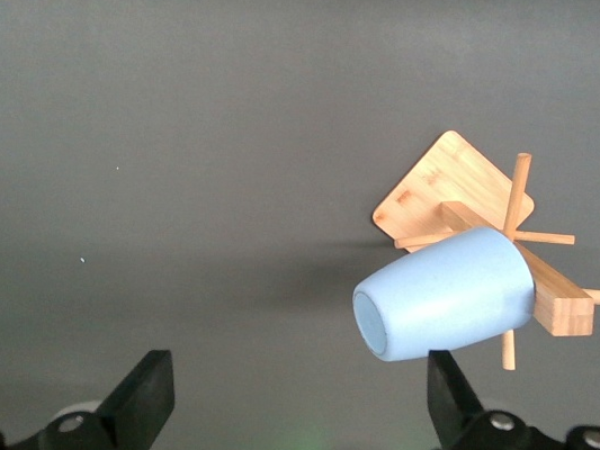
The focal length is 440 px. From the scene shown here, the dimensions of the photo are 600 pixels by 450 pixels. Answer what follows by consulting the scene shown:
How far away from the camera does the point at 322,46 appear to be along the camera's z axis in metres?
0.56

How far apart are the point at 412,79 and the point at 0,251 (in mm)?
649

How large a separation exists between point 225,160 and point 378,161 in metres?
0.21

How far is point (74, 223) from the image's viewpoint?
25.54 inches

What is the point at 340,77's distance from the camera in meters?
0.56

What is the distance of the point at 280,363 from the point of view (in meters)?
0.66

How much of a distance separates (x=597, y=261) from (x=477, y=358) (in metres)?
0.21

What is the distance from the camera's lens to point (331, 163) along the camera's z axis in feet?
1.93

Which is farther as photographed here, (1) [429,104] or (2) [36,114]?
(2) [36,114]

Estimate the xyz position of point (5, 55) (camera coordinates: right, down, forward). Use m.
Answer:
(-0.404, -0.233, 0.605)

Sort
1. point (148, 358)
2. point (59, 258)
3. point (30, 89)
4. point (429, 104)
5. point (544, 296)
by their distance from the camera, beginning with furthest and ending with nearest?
point (59, 258)
point (30, 89)
point (429, 104)
point (544, 296)
point (148, 358)

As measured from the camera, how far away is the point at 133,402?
125 mm

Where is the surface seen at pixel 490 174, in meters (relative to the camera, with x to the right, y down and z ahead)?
(0.250, -0.066, 0.558)

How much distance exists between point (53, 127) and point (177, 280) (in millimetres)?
276

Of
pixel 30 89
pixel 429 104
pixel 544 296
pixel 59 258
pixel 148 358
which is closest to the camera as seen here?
pixel 148 358

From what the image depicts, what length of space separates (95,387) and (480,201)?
64.7cm

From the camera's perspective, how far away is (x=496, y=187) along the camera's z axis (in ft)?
1.83

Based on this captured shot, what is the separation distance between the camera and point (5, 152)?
63.6cm

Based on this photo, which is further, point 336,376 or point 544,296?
point 336,376

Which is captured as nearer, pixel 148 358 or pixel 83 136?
pixel 148 358

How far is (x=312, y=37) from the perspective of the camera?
1.826 ft

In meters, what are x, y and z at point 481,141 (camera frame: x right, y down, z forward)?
(0.240, -0.111, 0.561)

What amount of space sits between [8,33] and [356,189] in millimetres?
518
